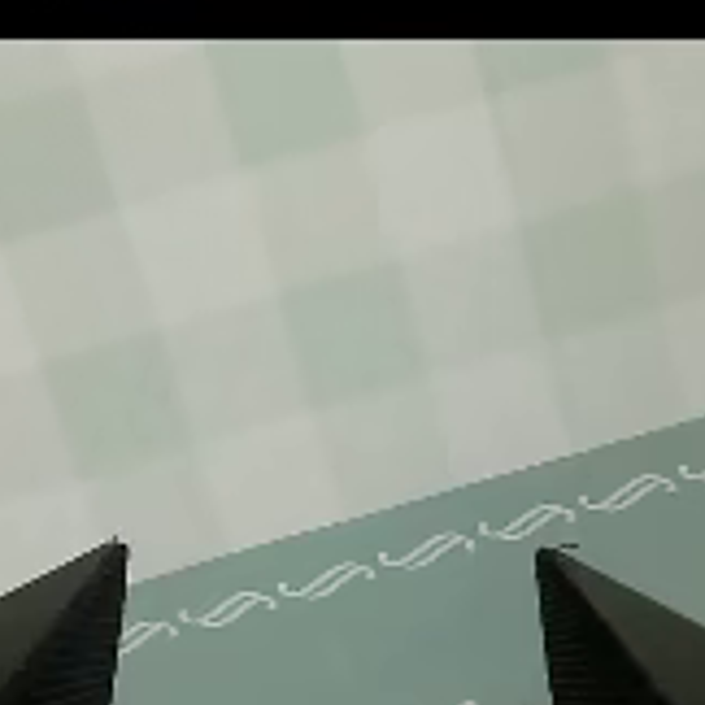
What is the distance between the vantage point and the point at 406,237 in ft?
1.084

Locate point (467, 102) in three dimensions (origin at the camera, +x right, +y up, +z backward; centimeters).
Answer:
(3.5, 7.6, -32.6)

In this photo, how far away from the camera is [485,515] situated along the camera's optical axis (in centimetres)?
34.4

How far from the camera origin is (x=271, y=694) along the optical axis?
0.349m

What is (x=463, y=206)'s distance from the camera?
12.99 inches

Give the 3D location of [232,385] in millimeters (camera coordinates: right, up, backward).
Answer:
(-38, -10, -334)

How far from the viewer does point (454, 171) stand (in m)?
0.328

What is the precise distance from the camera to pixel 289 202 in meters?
0.327

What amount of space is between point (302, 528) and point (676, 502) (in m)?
0.125

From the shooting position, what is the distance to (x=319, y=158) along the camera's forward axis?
32.6 centimetres

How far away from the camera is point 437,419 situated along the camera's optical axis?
339 mm

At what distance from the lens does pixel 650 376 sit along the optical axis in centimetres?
34.1

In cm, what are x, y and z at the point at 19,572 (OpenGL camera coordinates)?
(-10.9, -7.2, -33.8)

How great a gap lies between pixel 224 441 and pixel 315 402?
0.105ft

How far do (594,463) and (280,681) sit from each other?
12.8 centimetres

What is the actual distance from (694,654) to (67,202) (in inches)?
10.74

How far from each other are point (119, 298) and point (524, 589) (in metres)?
0.164

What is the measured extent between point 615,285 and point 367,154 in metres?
0.089
